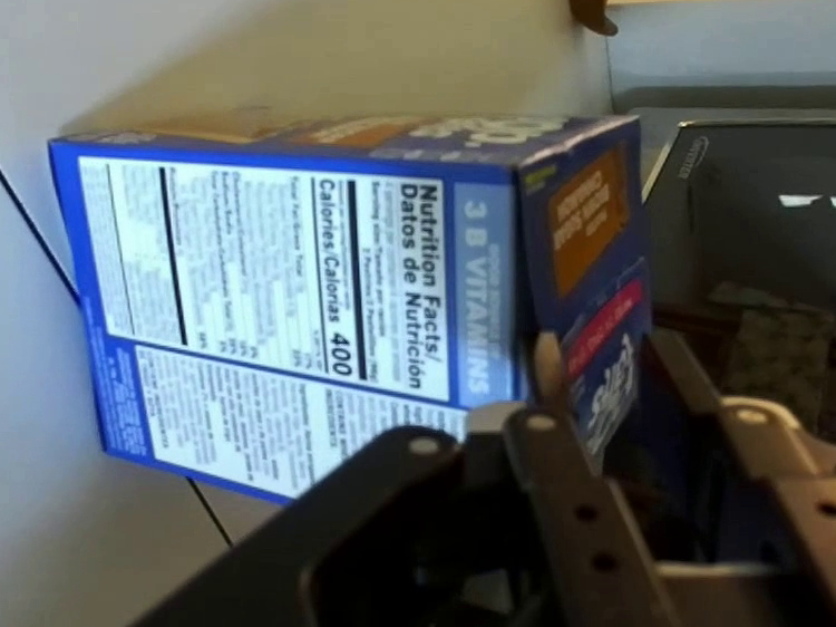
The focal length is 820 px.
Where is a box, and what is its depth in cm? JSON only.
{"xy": [328, 264], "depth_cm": 18.8}
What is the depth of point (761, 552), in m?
0.104
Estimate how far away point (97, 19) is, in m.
0.230
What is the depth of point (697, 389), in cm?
14.2
